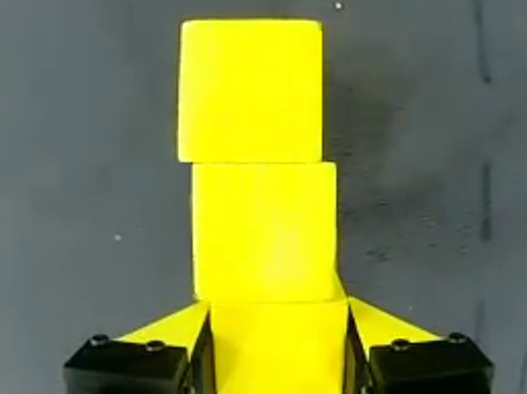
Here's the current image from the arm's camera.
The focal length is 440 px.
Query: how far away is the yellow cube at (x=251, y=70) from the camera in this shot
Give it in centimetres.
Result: Around 8.9 cm.
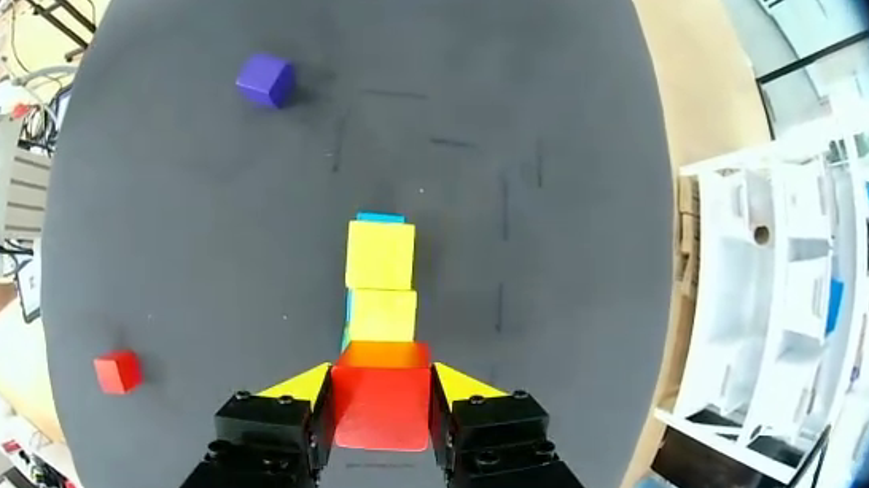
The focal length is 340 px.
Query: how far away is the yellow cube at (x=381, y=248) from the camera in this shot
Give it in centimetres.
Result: Around 15.3 cm.
